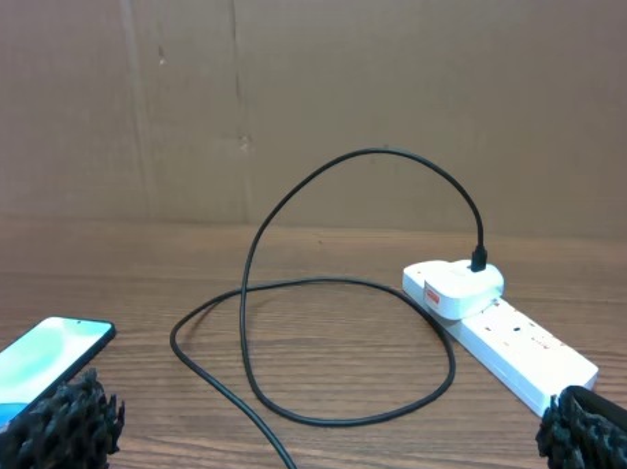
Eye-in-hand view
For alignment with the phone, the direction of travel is left.
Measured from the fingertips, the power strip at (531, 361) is 29 centimetres away.
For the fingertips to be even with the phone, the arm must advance 23 centimetres.
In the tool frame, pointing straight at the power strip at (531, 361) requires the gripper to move down.
